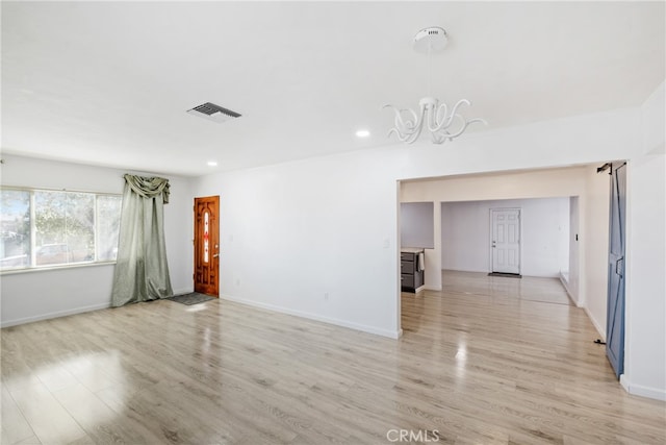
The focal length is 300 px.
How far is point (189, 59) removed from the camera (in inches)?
75.0

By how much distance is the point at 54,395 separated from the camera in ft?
8.84

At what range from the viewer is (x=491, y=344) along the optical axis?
12.4ft

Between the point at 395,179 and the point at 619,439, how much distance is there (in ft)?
10.0

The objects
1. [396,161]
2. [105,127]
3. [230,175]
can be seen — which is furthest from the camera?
[230,175]

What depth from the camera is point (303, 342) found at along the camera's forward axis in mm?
3881

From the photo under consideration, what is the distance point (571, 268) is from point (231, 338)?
22.4ft

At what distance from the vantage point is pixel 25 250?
4.61 m

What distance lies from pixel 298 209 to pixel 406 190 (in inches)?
132

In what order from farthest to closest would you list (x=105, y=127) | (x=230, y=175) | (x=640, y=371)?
1. (x=230, y=175)
2. (x=105, y=127)
3. (x=640, y=371)

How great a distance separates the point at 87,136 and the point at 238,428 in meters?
3.54

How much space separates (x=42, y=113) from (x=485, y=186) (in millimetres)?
6905

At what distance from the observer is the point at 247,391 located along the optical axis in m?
2.75

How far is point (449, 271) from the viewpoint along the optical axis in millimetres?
9422

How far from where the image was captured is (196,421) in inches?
92.2

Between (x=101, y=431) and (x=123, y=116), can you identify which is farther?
(x=123, y=116)

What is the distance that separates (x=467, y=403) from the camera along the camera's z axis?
254 centimetres

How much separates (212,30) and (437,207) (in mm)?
6165

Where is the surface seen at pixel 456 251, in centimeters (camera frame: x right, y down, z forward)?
(395, 93, 970)

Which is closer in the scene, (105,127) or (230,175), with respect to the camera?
(105,127)

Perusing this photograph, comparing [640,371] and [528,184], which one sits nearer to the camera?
[640,371]

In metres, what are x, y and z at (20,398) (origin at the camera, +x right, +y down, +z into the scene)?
(-2.73, 1.53, 2.64)

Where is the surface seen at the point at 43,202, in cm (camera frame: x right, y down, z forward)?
(-457, -31, 478)
